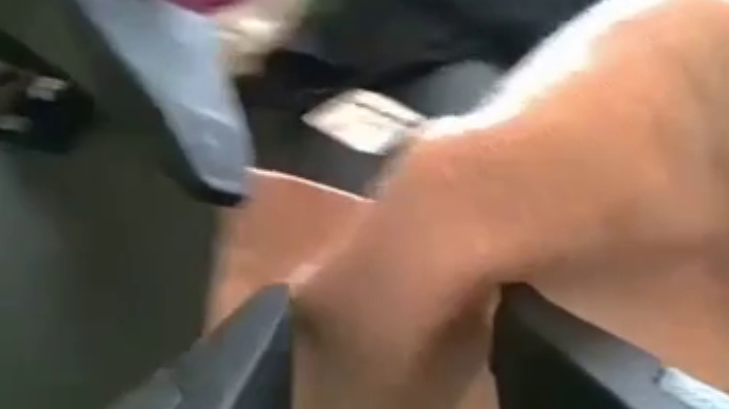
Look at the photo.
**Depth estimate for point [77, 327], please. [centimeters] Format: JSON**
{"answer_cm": 27.7}

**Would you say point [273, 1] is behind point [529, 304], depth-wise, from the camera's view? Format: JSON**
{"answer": true}

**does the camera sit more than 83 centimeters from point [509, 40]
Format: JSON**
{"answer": false}

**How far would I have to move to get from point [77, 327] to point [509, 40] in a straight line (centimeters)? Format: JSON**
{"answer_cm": 25.1}

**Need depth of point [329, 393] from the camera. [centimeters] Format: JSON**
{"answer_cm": 11.2}

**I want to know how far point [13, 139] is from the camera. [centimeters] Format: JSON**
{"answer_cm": 19.1}

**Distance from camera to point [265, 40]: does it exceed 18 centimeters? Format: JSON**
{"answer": true}

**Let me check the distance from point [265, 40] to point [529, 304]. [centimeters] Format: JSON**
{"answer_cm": 31.6}

